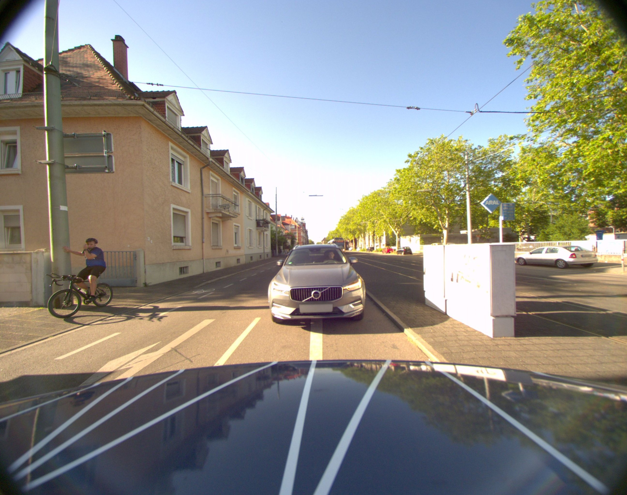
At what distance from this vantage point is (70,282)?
5.37 metres

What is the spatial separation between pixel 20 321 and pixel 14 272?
1569 mm

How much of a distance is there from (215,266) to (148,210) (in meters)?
6.71

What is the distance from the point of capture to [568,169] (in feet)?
41.0

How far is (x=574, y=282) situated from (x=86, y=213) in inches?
767

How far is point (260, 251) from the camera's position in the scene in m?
28.1

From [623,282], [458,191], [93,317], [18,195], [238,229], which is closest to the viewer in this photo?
[93,317]

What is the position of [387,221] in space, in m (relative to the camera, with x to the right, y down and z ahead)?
(15.13, -5.94, 45.79)

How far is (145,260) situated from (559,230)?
33.4 m

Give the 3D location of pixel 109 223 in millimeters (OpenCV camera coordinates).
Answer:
(-8570, -1108, 9213)

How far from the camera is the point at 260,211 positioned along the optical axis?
1144 inches

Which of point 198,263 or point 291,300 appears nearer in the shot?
point 291,300

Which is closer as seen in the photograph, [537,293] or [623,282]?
[537,293]

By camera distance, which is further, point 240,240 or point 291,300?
point 240,240

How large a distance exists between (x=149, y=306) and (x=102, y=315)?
1.14m

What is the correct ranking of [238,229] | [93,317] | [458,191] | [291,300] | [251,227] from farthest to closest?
[458,191] > [251,227] > [238,229] > [93,317] > [291,300]

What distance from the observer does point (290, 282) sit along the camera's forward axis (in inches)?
168

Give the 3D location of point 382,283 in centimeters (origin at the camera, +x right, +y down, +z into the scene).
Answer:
(284, 138, 916)

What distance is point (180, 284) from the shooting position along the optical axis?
10.4m

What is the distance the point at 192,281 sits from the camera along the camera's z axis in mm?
11489

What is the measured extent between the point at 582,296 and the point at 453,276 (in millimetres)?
5458

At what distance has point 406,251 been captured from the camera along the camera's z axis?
39.3 metres

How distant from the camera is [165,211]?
34.9ft
